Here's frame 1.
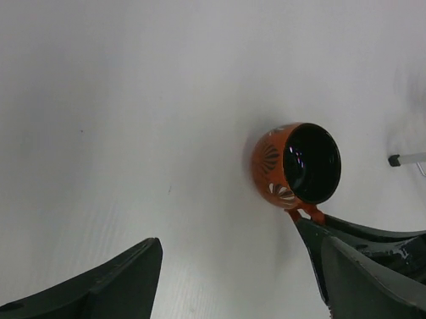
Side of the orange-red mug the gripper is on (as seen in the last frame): left
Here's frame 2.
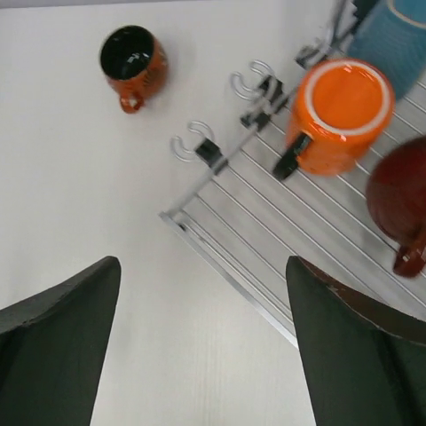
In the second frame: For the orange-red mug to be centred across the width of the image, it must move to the right.
